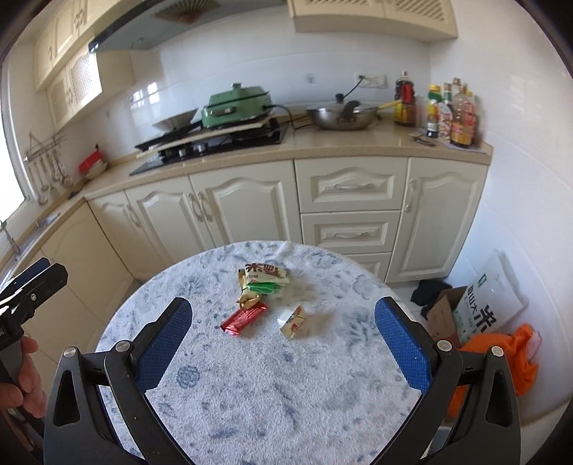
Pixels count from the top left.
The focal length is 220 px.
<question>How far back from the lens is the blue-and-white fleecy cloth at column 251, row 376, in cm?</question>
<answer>24.1 cm</answer>
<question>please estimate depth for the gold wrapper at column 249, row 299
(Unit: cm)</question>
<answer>31.7 cm</answer>
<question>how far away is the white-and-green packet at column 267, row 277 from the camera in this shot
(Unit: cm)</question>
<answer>33.4 cm</answer>
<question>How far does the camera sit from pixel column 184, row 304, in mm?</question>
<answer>99 mm</answer>
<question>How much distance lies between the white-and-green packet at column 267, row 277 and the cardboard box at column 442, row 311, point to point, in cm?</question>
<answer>87.6 cm</answer>
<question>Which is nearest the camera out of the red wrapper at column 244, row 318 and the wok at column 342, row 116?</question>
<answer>The red wrapper</answer>
